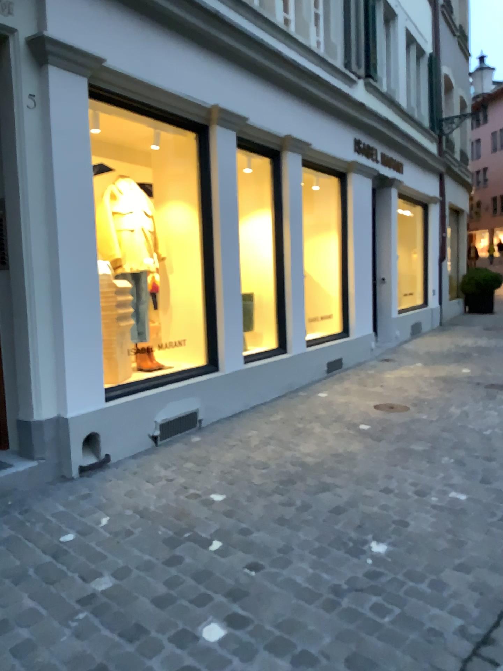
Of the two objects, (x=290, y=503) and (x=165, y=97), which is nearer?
(x=290, y=503)

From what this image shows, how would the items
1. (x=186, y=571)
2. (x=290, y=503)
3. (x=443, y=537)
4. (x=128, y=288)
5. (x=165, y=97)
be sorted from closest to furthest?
1. (x=186, y=571)
2. (x=443, y=537)
3. (x=290, y=503)
4. (x=165, y=97)
5. (x=128, y=288)

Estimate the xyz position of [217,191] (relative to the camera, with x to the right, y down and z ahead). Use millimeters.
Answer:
(-296, -1227, 4934)

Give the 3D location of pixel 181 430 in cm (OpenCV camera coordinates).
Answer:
(-57, 83, 450)

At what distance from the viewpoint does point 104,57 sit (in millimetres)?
3682

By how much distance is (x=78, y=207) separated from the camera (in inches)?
141

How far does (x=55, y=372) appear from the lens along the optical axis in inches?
139

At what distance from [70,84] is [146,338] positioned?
2.20 meters

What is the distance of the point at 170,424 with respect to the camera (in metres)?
4.41

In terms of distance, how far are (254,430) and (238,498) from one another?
1.35 m

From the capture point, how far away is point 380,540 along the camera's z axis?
2674 millimetres

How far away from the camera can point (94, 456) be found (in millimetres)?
3738

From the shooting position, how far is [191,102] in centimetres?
450

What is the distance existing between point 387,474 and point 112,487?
1.72 metres

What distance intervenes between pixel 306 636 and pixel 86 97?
3505 millimetres

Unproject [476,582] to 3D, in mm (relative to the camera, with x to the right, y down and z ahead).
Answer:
(953, 1067, 2314)

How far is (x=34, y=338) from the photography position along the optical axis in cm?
348

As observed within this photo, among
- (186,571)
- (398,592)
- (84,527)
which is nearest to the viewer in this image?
(398,592)

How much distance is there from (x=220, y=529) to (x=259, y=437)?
1532 mm

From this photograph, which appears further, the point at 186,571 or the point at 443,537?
the point at 443,537

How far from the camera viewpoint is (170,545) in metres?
2.66

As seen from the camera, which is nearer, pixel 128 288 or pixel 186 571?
pixel 186 571

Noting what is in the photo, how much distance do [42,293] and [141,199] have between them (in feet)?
5.66
